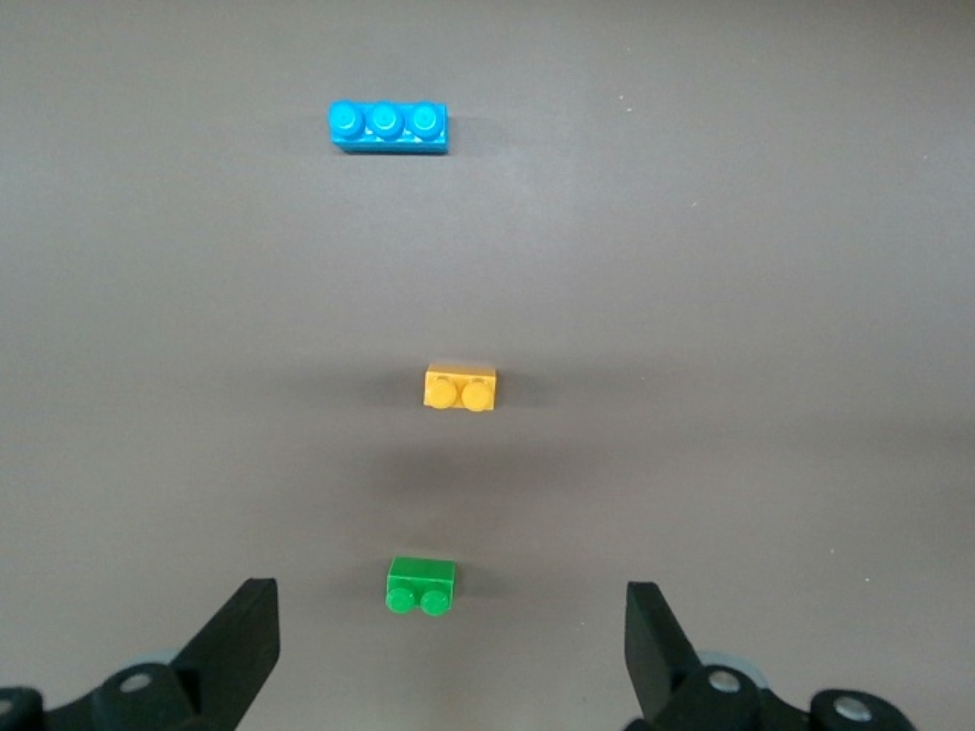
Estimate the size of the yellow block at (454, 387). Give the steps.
Real size ≈ 6.0 cm
Opposite edges: (426, 386), (494, 390)
Apparent size = sqrt((494 - 426)^2 + (390 - 386)^2) = 68 px
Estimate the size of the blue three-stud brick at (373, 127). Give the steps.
Real size ≈ 9.3 cm
Opposite edges: (331, 127), (447, 127)
Apparent size = 447 - 331 = 116 px
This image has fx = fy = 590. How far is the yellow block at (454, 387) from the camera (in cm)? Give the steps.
Distance from the camera = focal length * real size / apparent size = 590 * 6.0 / 68 = 52.1 cm
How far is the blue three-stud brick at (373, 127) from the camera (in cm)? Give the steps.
Distance from the camera = focal length * real size / apparent size = 590 * 9.3 / 116 = 47.3 cm
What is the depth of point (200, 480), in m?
0.574
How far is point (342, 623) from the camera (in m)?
0.609
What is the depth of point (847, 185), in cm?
53.3
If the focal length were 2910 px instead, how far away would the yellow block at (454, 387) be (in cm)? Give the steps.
Distance from the camera = focal length * real size / apparent size = 2910 * 6.0 / 68 = 256.8 cm
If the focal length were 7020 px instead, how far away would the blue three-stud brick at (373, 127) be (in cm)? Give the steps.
Distance from the camera = focal length * real size / apparent size = 7020 * 9.3 / 116 = 562.8 cm
